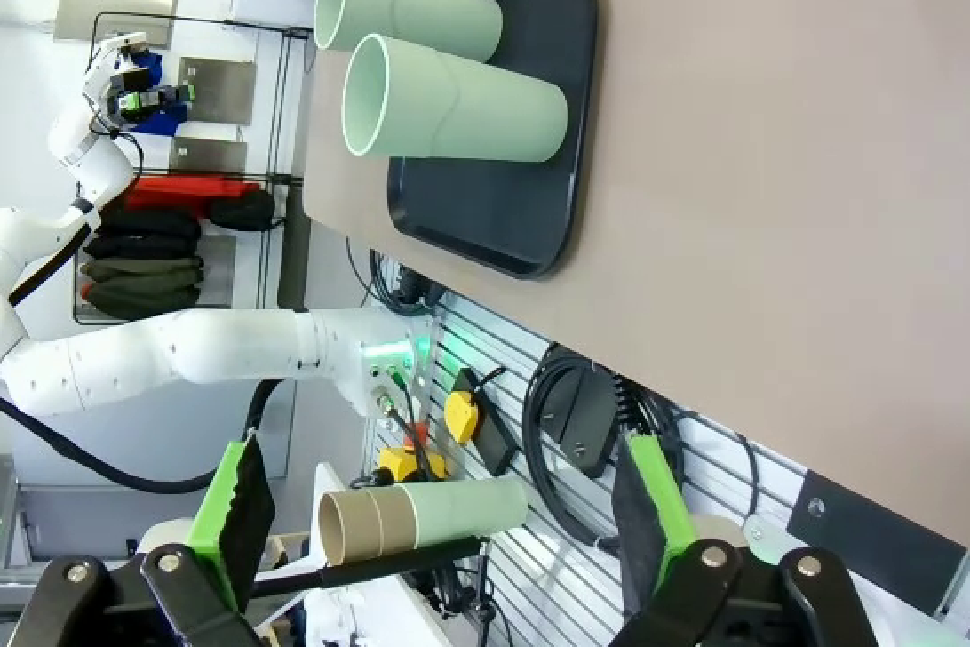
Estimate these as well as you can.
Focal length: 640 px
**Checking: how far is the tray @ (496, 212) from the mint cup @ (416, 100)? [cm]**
About 18.7 cm.

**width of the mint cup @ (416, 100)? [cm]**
About 7.2 cm.

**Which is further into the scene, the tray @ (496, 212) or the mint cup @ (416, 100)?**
The tray.

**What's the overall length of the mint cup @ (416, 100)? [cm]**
About 17.3 cm.

